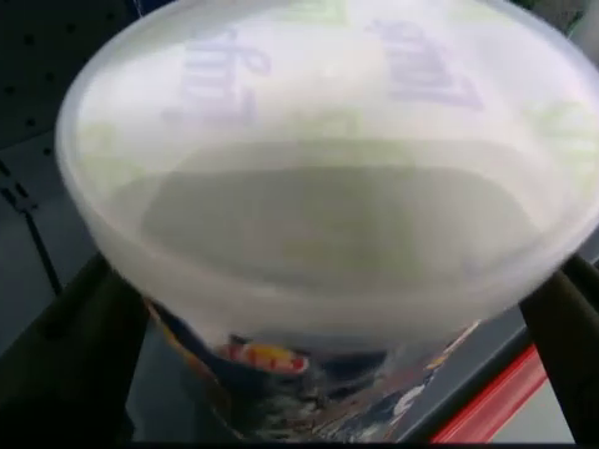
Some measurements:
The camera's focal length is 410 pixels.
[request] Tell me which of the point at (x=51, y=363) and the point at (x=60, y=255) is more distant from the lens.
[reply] the point at (x=60, y=255)
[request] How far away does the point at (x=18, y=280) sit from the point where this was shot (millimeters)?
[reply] 273 millimeters
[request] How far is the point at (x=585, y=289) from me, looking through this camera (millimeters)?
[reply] 90 millimeters
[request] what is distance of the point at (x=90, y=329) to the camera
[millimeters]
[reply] 78 millimeters
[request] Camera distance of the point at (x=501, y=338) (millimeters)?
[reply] 243 millimeters
